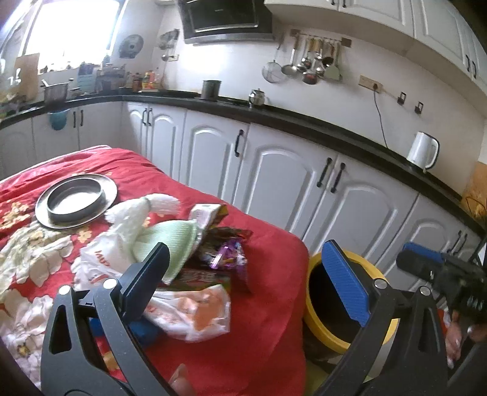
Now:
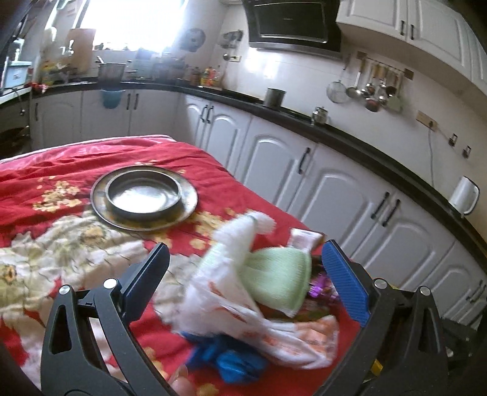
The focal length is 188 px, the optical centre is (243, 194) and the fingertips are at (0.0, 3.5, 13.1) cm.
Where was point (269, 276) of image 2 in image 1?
[150, 247]
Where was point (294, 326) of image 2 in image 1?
[172, 294]
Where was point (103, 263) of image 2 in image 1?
[41, 256]
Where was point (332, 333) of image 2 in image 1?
[224, 304]
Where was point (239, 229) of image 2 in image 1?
[125, 209]
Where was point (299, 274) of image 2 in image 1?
[179, 243]
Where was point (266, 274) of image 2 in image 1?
[148, 245]
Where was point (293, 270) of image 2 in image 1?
[173, 239]
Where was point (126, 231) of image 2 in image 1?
[59, 230]
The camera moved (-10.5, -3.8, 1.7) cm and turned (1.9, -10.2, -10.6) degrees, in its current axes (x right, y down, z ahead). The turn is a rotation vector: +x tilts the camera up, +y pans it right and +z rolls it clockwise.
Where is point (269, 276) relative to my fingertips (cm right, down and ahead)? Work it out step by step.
Same point in image 1: (150, 247)
Lens distortion: too large to triangulate
Estimated depth ≈ 18.2 cm
Right of the camera ≈ 2.8 cm
Down from the camera ≈ 8.7 cm
Offset = (right, down, depth) - fingertips = (2.8, 8.7, 18.2) - (0.0, 3.5, 13.1) = (2.8, 5.2, 5.1) cm
Between the fingers? no
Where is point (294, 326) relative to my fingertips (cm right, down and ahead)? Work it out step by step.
Same point in image 1: (172, 294)
Lens distortion: too large to triangulate
Estimated depth ≈ 14.3 cm
Right of the camera ≈ 4.9 cm
Down from the camera ≈ 12.7 cm
Offset = (right, down, depth) - fingertips = (4.9, 12.7, 14.3) - (0.0, 3.5, 13.1) = (4.9, 9.2, 1.2) cm
Between the fingers? no
